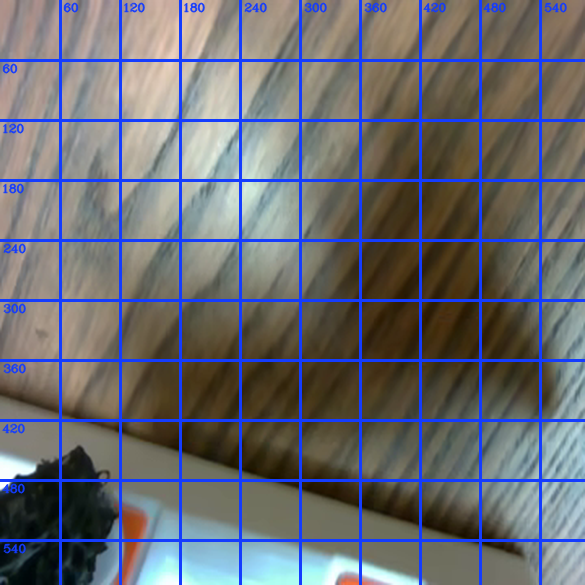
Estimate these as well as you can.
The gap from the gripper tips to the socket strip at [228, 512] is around 30 millimetres.
